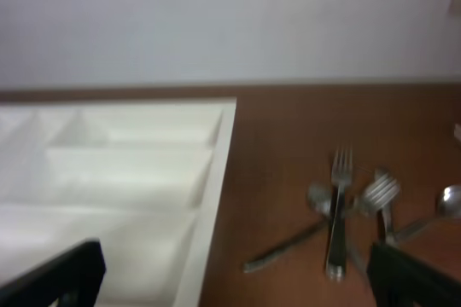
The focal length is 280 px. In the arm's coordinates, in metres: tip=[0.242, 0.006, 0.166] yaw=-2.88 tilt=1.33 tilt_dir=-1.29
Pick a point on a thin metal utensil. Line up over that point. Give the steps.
Thin metal utensil: at (342, 165)
Where the gripper would land: below the picture
Offset right in the picture ≈ 0.139 m
Offset up in the picture ≈ 0.236 m
Picture right, in the arm's axes = (cos(yaw), sin(yaw)) = (cos(-2.88), sin(-2.88)) = (-0.966, -0.259)
Picture up, in the arm's axes = (-sin(yaw), cos(yaw)) = (0.259, -0.966)
Move = offset right × picture right + offset up × picture up = 0.139 × (-0.966, -0.259) + 0.236 × (0.259, -0.966) = (-0.073, -0.264) m
Target = tip + move = (0.242, 0.006) + (-0.073, -0.264) = (0.169, -0.258) m
Distance to move = √((-0.073)² + (-0.264)²) = 0.274 m
Lined up before moving (within 0.02 m)? 0.274 ≥ 0.02, so no
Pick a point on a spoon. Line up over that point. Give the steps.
Spoon: at (456, 199)
Where the gripper would land: below the picture
Offset right in the picture ≈ 0.251 m
Offset up in the picture ≈ 0.169 m
Picture right, in the arm's axes = (cos(yaw), sin(yaw)) = (cos(-2.88), sin(-2.88)) = (-0.966, -0.259)
Picture up, in the arm's axes = (-sin(yaw), cos(yaw)) = (0.259, -0.966)
Move = offset right × picture right + offset up × picture up = 0.251 × (-0.966, -0.259) + 0.169 × (0.259, -0.966) = (-0.199, -0.228) m
Target = tip + move = (0.242, 0.006) + (-0.199, -0.228) = (0.043, -0.222) m
Distance to move = √((-0.199)² + (-0.228)²) = 0.303 m
Lined up before moving (within 0.02 m)? 0.303 ≥ 0.02, so no
